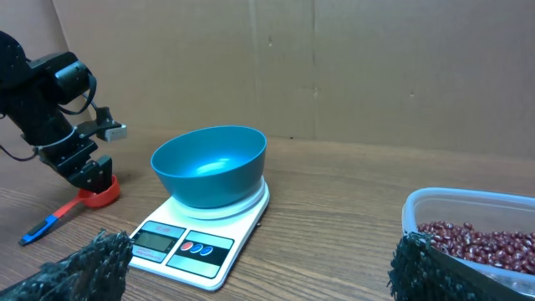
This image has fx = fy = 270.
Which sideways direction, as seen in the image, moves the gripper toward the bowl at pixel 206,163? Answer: left
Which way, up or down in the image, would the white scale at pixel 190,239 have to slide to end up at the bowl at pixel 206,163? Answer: up
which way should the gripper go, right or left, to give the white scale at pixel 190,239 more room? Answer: right
